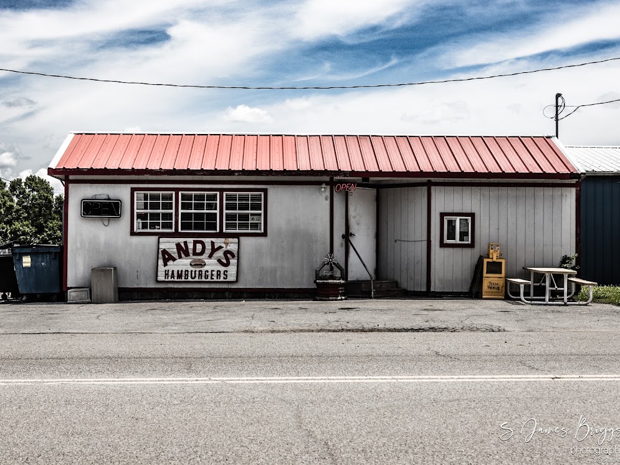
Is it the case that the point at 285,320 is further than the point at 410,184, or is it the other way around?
the point at 410,184

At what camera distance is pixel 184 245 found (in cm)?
1553

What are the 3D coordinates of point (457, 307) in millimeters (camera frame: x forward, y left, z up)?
(13560, -3214, -1641)

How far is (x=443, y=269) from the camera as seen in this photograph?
15779mm

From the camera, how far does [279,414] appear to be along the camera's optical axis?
5289 mm

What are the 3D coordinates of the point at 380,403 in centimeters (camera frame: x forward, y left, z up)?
(563, -64, -155)

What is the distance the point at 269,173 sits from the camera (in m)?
15.3

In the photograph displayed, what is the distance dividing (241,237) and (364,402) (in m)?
10.3

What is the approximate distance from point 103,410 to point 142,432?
77 cm

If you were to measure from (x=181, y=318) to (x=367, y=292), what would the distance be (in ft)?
18.1

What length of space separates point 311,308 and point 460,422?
832 centimetres

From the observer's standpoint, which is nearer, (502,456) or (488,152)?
(502,456)

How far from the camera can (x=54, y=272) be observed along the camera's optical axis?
15.3 metres

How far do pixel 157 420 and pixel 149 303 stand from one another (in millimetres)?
9841

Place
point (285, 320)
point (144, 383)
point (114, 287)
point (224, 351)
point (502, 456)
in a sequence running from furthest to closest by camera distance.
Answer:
point (114, 287) > point (285, 320) > point (224, 351) > point (144, 383) > point (502, 456)

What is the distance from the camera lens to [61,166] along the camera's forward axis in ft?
50.1

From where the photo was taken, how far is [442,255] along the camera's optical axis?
15.8 m

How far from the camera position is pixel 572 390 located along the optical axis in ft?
20.1

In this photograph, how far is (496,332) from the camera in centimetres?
1035

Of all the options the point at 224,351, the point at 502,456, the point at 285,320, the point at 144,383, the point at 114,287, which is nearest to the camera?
the point at 502,456

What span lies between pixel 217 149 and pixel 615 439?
43.0ft

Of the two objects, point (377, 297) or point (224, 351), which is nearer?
point (224, 351)

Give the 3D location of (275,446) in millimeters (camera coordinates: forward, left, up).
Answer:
(4523, 250, -1561)
